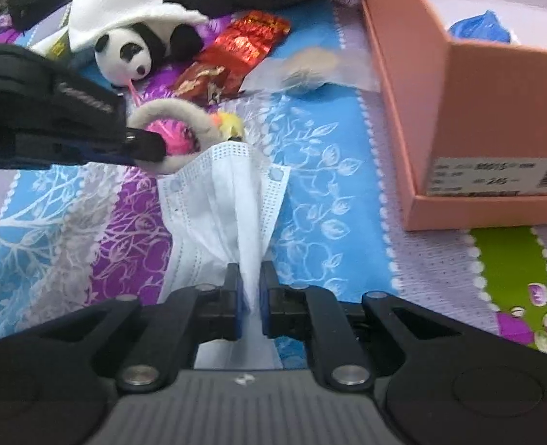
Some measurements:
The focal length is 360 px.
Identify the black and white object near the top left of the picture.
It is a small toy panda.
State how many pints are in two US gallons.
16 pints
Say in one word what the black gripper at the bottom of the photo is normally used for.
Grasping
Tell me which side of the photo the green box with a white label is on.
The box with the white label is pinkish-orange, not green, and it is on the right side.
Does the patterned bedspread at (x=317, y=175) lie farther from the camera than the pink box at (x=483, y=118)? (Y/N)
Y.
